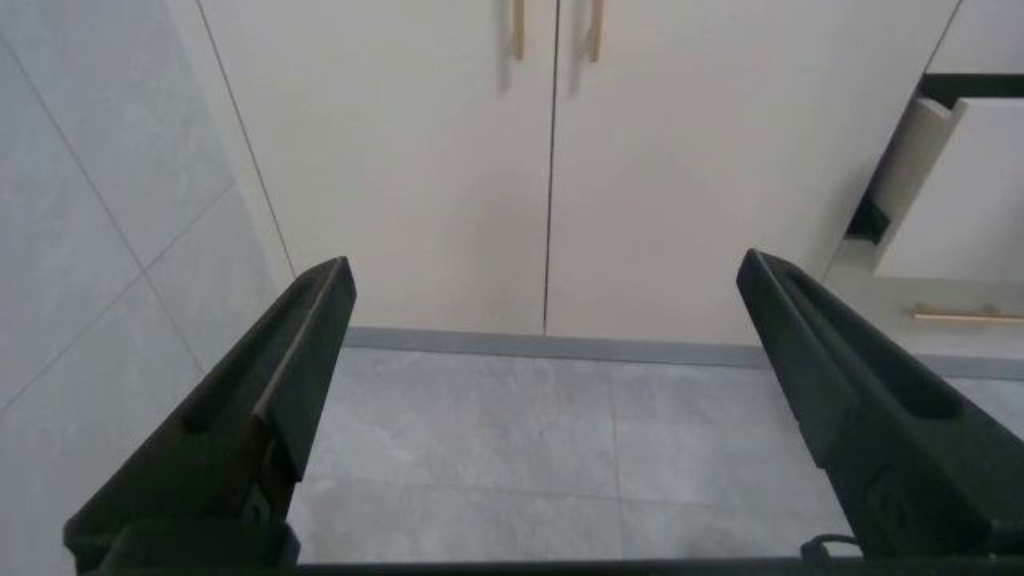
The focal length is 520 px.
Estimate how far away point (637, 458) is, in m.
0.85
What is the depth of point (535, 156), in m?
0.67
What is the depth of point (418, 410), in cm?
92.3
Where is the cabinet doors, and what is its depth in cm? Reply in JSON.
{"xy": [544, 144], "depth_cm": 66.0}
